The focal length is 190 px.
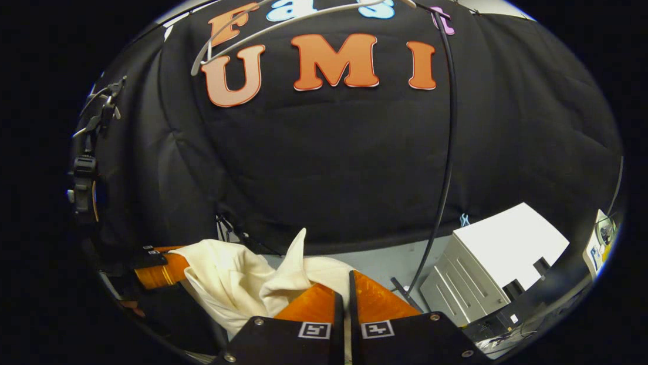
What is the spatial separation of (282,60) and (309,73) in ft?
0.47

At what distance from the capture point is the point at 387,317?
6.7cm

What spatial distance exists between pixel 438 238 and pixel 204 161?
1622mm

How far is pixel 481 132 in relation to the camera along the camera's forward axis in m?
0.79

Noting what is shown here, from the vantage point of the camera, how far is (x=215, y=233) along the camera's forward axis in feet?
3.10

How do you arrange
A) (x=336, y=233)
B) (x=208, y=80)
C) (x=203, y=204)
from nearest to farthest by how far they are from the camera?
(x=208, y=80) → (x=203, y=204) → (x=336, y=233)

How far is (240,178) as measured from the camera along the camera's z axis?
3.042 feet

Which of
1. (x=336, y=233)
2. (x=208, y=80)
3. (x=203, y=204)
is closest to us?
(x=208, y=80)

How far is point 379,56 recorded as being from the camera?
0.64 metres

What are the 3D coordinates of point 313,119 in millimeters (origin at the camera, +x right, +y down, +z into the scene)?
(-52, -320, 792)

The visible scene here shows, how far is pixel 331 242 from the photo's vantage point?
3.710ft

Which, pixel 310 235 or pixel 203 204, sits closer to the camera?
pixel 203 204

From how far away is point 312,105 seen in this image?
29.96 inches

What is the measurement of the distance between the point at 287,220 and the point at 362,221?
436 millimetres

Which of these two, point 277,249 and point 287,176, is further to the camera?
point 277,249

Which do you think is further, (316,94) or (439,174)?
(439,174)

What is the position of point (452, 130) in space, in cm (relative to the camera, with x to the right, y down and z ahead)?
(33.7, -16.1, 39.6)

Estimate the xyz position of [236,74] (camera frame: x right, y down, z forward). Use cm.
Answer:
(-42.1, -55.9, 66.3)

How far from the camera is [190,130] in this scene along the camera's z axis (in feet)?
2.43

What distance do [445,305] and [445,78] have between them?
1.24 metres

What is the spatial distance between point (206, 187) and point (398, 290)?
1.25 metres

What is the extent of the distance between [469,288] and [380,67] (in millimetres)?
1082

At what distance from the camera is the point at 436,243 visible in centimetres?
109.9
